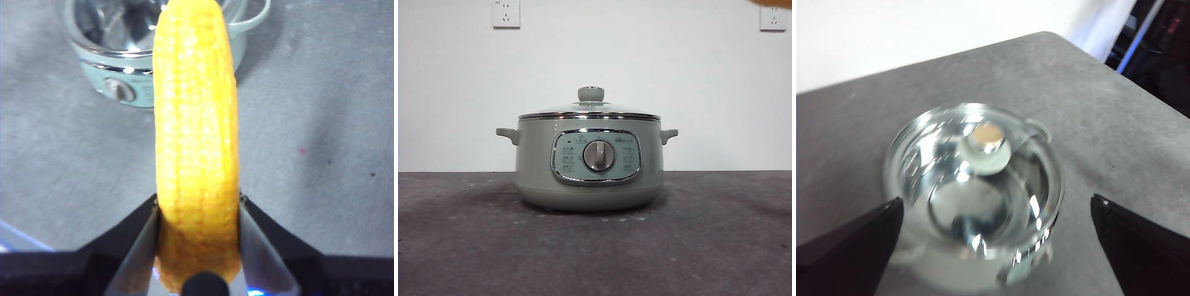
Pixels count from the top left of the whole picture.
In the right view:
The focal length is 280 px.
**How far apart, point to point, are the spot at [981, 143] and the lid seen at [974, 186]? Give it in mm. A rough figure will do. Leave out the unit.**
196

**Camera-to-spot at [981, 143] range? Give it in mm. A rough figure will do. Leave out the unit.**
334

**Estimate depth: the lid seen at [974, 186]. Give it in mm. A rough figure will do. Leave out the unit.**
513

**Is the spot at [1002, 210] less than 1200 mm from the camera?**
Yep.

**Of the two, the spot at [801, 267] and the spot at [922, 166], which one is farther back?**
spot at [922, 166]

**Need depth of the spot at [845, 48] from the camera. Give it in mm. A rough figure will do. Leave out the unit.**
612

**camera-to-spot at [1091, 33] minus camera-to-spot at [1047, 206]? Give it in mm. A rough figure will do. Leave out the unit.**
974

